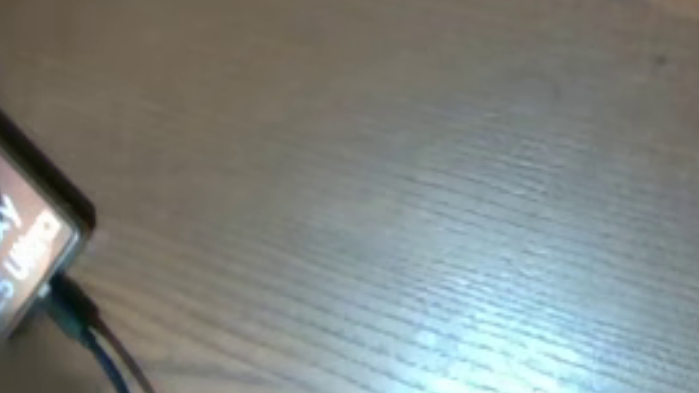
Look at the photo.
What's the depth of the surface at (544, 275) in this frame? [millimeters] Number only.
309

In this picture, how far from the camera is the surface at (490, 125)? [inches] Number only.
12.1

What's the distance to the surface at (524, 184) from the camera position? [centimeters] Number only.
30.6

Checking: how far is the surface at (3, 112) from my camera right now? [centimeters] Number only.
39.3

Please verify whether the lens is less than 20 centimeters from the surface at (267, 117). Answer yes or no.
No

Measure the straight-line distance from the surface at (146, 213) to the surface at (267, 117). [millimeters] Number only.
72

